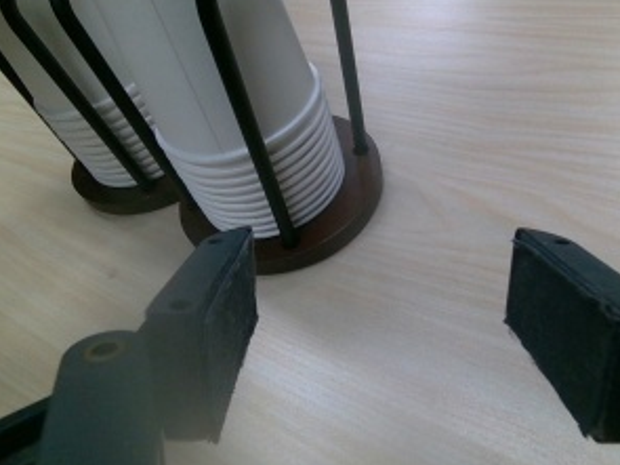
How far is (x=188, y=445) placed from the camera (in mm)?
175

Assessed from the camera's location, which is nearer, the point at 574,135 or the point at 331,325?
the point at 331,325

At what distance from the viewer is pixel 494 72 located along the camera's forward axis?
0.269m

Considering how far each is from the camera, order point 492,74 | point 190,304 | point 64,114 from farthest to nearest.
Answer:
point 492,74
point 64,114
point 190,304

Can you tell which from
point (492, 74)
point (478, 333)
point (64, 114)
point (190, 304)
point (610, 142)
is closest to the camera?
point (190, 304)

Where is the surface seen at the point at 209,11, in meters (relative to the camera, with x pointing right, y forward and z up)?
(-0.029, 0.133, 0.063)

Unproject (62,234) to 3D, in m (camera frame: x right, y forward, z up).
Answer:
(-0.144, 0.275, -0.001)

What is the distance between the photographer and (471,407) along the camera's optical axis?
0.155 meters

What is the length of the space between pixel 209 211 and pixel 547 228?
15.2 centimetres

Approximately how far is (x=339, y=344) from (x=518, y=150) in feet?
0.438

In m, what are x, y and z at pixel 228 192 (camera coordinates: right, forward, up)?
(-0.034, 0.195, 0.017)

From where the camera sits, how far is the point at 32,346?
22.7 cm

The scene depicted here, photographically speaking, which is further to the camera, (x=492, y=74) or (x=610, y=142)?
(x=492, y=74)

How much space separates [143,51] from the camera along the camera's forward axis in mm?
156

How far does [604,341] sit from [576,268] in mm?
15

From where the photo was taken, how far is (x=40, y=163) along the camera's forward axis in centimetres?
33.4

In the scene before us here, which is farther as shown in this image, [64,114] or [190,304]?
[64,114]

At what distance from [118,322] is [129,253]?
43 mm

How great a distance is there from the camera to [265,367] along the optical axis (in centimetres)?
18.6

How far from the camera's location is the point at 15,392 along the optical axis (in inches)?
8.35

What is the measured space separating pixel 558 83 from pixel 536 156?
0.062m

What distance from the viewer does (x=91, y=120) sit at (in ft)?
0.740

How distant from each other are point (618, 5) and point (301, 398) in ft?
1.026
